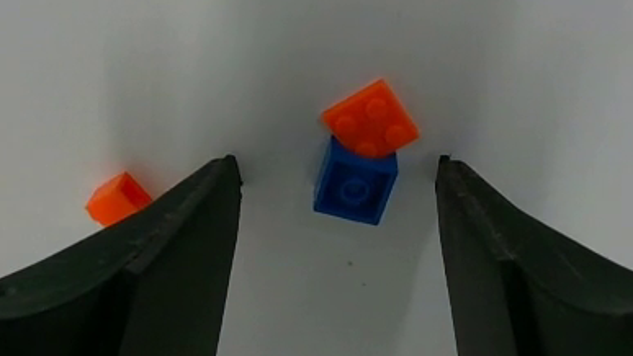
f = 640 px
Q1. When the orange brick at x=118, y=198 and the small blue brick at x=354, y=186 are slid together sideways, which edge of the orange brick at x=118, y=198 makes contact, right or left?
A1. right

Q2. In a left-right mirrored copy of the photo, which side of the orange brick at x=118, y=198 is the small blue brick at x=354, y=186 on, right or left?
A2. left

